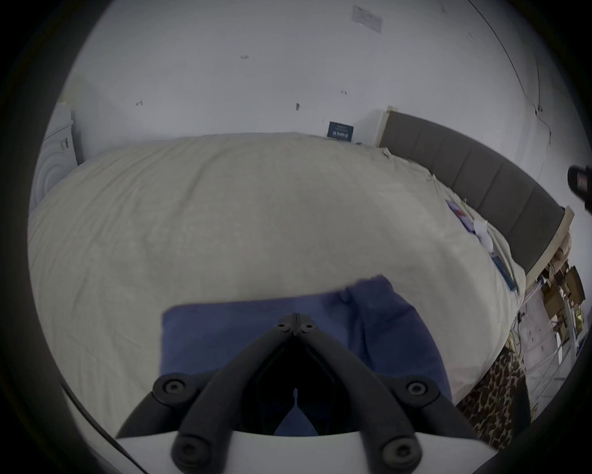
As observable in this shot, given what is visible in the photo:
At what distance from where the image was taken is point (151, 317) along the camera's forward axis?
12.9 cm

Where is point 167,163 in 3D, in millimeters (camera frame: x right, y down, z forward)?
(-371, -212, 396)

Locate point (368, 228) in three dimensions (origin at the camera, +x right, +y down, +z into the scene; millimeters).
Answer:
(128, -15, 296)

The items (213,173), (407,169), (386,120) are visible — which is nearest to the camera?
(213,173)

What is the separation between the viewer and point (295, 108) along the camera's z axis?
862mm

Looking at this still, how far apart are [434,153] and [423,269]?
73.0 cm

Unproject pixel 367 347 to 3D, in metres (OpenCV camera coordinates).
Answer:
(0.065, 0.101, 0.133)

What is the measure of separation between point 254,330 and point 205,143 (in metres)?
0.717

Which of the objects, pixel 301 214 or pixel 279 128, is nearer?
pixel 301 214

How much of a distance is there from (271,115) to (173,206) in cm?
89.0

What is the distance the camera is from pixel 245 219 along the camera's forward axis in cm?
26.2

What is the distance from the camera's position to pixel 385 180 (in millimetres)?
498

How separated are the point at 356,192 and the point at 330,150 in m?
0.375

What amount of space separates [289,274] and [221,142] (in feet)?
2.133

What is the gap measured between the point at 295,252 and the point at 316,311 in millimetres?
87

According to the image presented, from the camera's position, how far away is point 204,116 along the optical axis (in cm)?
76.7

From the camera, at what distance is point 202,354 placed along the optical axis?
0.114 m

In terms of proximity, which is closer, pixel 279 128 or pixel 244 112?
pixel 244 112

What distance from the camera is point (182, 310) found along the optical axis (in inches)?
5.60

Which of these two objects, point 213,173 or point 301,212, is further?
point 213,173

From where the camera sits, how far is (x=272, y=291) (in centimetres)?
18.3

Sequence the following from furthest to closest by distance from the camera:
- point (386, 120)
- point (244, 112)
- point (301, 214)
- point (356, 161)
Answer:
point (386, 120) > point (244, 112) > point (356, 161) > point (301, 214)

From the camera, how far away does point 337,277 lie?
8.28 inches
